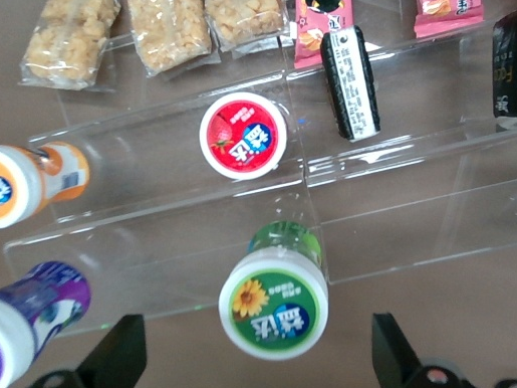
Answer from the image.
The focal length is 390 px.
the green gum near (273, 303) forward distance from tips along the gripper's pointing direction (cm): 3.4
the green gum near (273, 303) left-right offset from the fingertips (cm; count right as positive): 0.3
